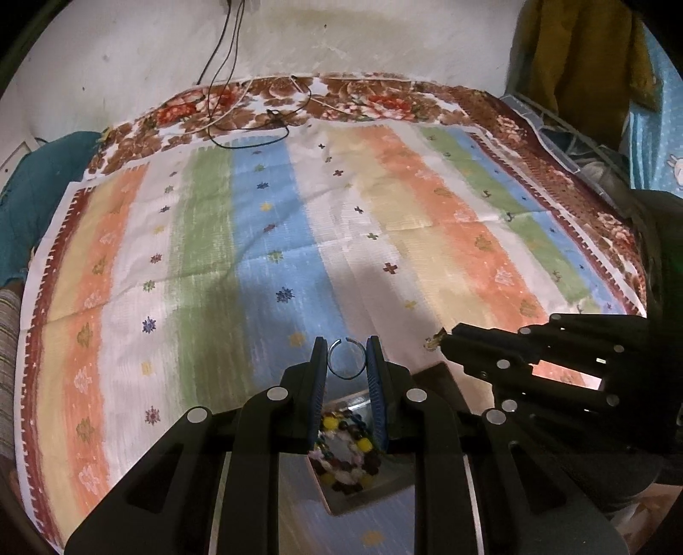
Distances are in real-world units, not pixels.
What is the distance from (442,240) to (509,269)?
13.2 centimetres

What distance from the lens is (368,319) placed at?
0.30 metres

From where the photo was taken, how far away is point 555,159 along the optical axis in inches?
29.26

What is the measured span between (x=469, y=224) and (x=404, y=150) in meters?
0.26

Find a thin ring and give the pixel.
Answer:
(346, 359)

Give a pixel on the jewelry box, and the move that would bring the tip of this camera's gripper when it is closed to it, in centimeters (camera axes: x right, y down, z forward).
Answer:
(342,498), offset (-0.4, 16.9, 5.5)

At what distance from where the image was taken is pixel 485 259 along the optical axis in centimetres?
38.6

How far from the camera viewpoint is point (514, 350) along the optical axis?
0.391 ft

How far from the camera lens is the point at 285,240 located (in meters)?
0.36

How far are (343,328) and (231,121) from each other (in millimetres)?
655

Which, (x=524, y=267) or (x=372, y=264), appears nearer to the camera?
(x=372, y=264)

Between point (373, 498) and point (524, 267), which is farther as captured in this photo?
point (524, 267)

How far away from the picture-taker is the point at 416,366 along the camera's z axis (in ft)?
0.91

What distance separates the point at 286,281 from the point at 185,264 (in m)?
0.15

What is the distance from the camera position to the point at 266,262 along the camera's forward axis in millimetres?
337

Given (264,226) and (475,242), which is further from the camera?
(475,242)

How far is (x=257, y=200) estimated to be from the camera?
0.41 meters

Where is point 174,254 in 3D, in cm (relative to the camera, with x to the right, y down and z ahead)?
(-25.4, -4.0, 32.8)

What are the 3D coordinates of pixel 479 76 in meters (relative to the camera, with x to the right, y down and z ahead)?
(0.604, -0.931, 0.798)
